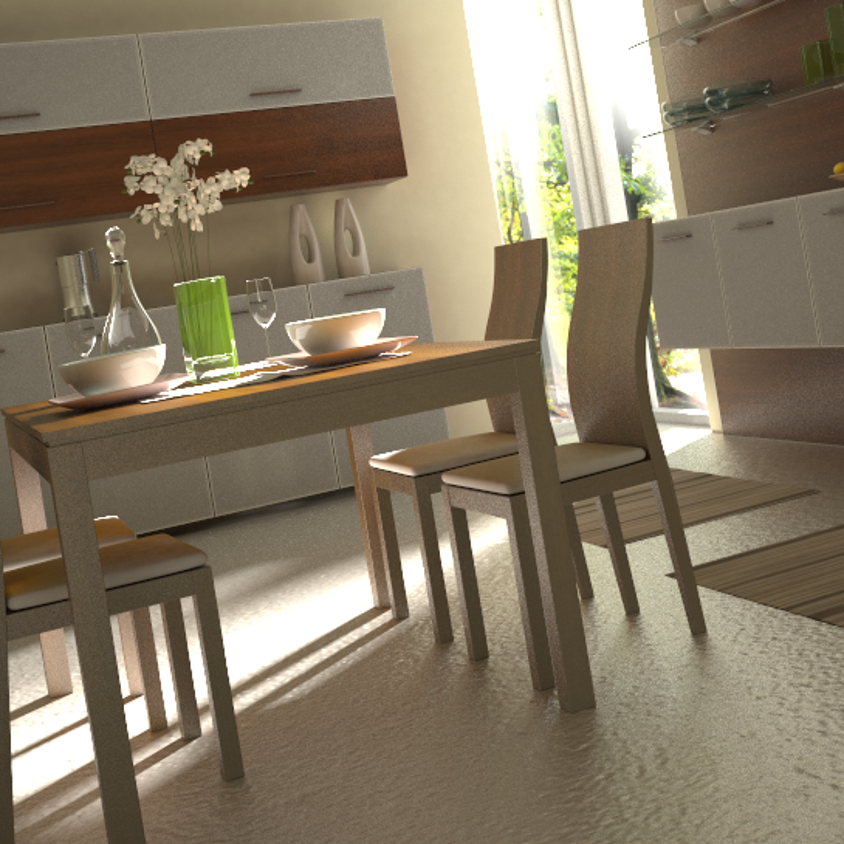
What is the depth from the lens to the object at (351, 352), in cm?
319.6
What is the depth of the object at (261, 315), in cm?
372.6
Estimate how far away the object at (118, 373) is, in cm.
306.2
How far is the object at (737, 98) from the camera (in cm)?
566.8
